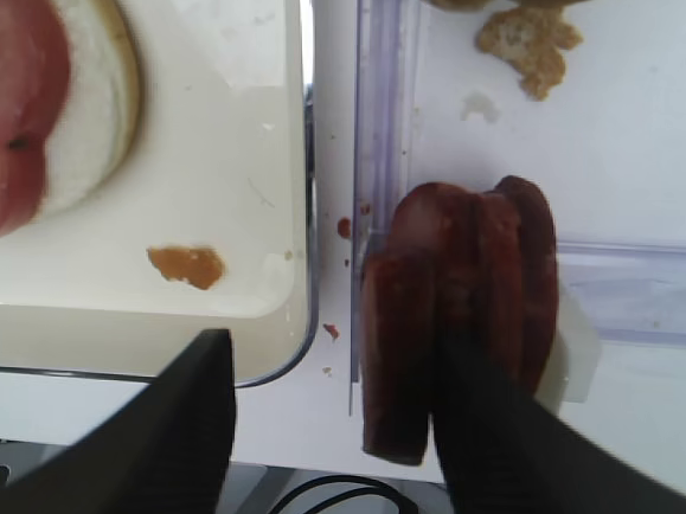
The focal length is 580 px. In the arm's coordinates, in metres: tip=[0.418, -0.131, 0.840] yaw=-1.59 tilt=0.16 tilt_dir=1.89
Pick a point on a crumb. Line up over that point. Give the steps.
Crumb: at (523, 36)
Spot straight below the gripper: (368, 224)
Error right in the picture ≈ 0.040 m
Error up in the picture ≈ 0.059 m
Picture right, in the arm's axes = (cos(yaw), sin(yaw)) = (cos(-1.59), sin(-1.59)) = (-0.019, -1.000)
Picture up, in the arm's axes = (-sin(yaw), cos(yaw)) = (1.000, -0.019)
Move = error right × picture right + error up × picture up = 0.040 × (-0.019, -1.000) + 0.059 × (1.000, -0.019) = (0.058, -0.041) m
Target = tip + move = (0.418, -0.131) + (0.058, -0.041) = (0.476, -0.172) m
Distance to move = √(0.058² + (-0.041)²) = 0.071 m
Lined up before moving (within 0.02 m)? 0.071 ≥ 0.02, so no
